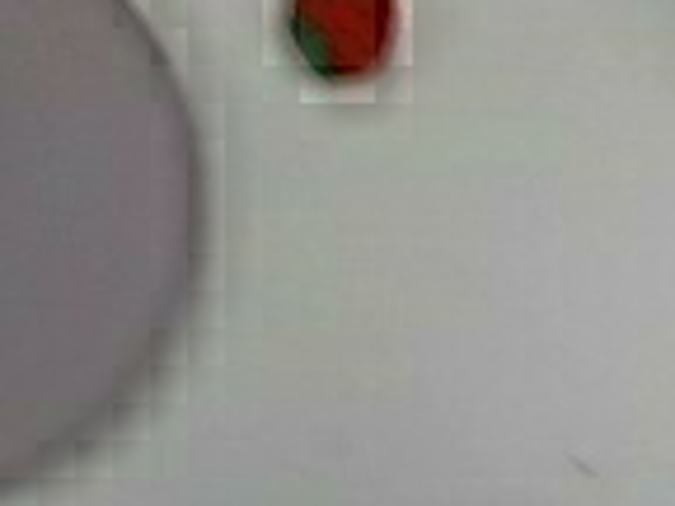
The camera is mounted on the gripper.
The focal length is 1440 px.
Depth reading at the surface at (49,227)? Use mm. Roughly 538 mm.
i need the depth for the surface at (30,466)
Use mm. Roughly 533 mm.
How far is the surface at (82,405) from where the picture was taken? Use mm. Roughly 536 mm.
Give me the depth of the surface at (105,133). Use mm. Roughly 543 mm.
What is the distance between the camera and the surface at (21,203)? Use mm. Roughly 536 mm.
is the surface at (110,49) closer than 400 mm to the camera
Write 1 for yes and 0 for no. 0
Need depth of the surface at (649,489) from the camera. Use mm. Roughly 562 mm.
